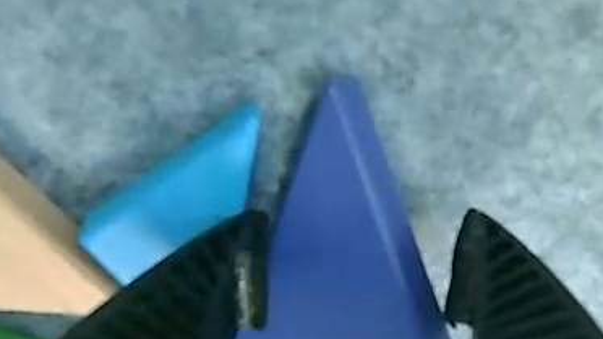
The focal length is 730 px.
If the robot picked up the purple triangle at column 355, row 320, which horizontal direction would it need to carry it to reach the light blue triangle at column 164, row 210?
left

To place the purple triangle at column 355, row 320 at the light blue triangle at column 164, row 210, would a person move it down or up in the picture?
up

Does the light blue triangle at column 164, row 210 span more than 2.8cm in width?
no

